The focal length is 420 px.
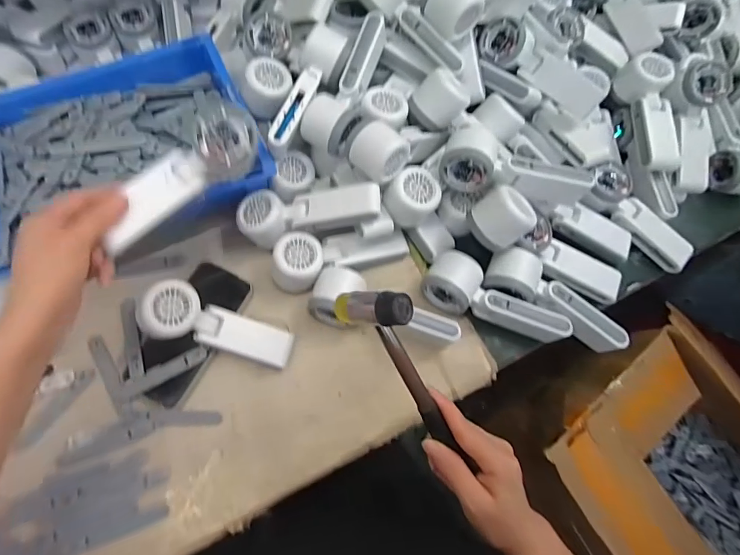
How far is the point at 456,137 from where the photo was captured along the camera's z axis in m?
0.49

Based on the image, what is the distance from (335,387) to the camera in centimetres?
47.8

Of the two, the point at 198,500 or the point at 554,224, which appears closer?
the point at 198,500

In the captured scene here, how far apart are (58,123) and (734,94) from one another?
90.8 cm

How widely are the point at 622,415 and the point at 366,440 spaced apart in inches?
20.03

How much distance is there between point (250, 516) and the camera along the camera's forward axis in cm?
43.0

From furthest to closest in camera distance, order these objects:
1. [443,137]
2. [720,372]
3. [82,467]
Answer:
1. [720,372]
2. [443,137]
3. [82,467]

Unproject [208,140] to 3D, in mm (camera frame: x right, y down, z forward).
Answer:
(-144, -121, 356)

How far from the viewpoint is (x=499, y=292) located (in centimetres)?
49.6

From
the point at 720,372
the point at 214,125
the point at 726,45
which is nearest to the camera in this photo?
the point at 214,125

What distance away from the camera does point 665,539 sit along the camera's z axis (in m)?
0.73

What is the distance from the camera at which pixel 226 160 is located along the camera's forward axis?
0.36 meters

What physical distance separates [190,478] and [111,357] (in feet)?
0.52

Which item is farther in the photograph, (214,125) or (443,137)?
(443,137)

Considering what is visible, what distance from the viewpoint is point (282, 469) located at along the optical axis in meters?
0.44

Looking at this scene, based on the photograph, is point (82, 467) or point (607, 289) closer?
point (82, 467)

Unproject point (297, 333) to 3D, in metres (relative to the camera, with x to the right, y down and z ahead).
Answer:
(-0.085, 0.062, 0.484)

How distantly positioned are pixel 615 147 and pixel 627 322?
448mm

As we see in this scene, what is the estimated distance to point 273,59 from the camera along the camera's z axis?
487 mm

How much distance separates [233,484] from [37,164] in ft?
1.30

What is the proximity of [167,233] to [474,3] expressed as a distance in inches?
17.46

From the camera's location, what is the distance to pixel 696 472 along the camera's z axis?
0.86 metres

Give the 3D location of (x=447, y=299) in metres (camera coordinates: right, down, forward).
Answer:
(0.088, 0.024, 0.506)
